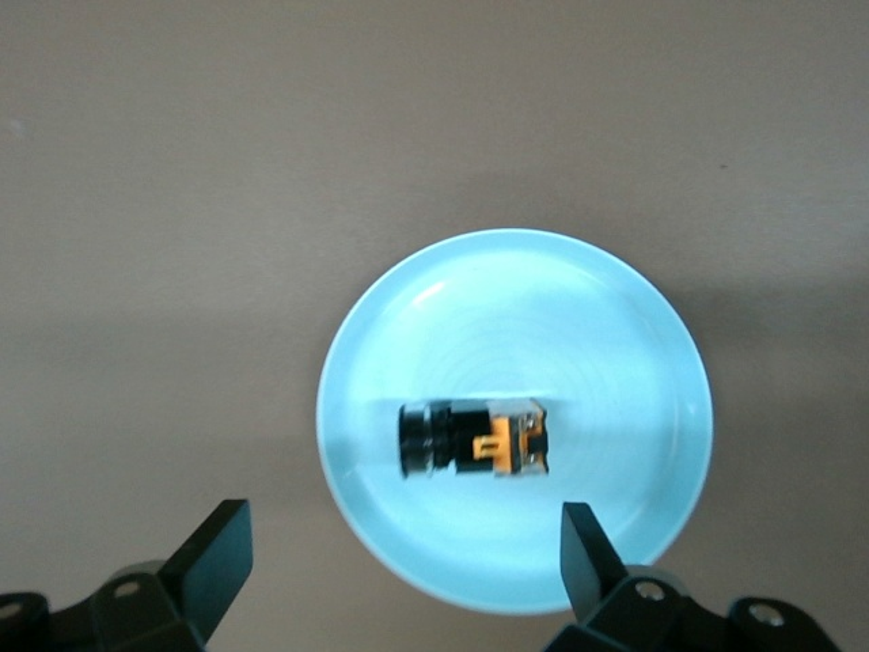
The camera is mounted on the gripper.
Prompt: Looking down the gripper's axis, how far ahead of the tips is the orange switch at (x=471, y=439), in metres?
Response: Something like 0.065 m.

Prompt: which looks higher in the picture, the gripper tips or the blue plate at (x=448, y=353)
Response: The blue plate at (x=448, y=353) is higher in the picture.

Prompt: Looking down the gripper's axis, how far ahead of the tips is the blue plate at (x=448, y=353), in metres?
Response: Something like 0.103 m.

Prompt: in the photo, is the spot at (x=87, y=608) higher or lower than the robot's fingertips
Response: In the photo, the spot at (x=87, y=608) appears lower than the robot's fingertips.

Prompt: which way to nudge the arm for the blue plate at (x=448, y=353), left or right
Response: Right, I think.

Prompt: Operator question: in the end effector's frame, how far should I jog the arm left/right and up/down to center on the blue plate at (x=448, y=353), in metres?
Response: Shift 0.015 m right and 0.042 m up.

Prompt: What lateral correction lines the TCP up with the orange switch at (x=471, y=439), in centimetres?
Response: About 2.4 cm right.

